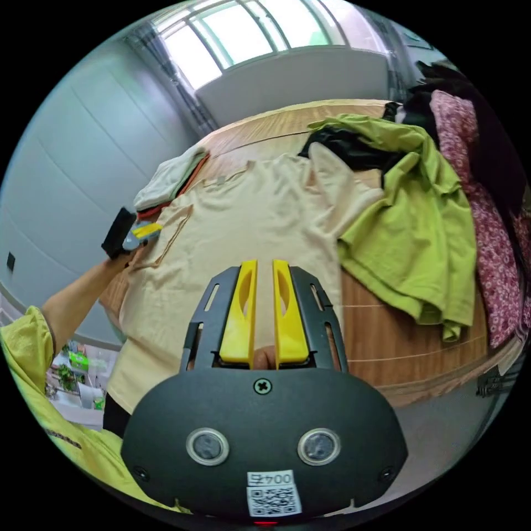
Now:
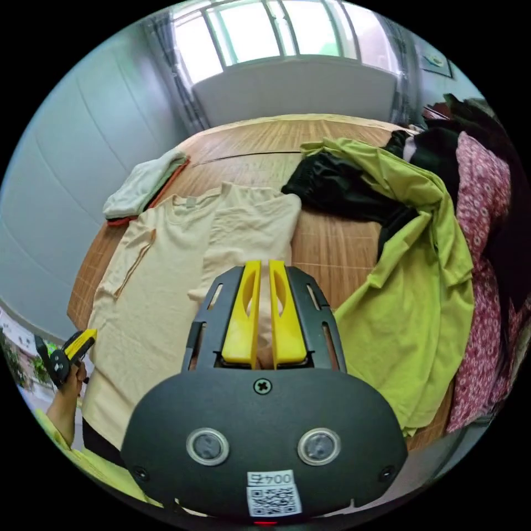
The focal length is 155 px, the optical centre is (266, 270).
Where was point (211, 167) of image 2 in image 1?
[232, 155]
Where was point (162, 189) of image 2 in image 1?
[190, 178]
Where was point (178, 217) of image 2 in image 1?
[210, 193]
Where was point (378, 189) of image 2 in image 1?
[374, 146]
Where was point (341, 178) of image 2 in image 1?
[343, 141]
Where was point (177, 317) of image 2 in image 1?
[221, 256]
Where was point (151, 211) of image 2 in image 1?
[182, 196]
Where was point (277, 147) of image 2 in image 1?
[288, 131]
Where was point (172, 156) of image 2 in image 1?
[194, 150]
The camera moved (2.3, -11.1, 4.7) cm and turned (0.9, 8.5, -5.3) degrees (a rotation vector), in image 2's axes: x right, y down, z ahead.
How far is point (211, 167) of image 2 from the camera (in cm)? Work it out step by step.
In image 1: (232, 155)
Lens distortion: too large to triangulate
Depth ≈ 46.2 cm
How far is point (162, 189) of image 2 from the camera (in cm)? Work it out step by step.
In image 1: (190, 178)
Lens distortion: too large to triangulate
Depth ≈ 45.2 cm
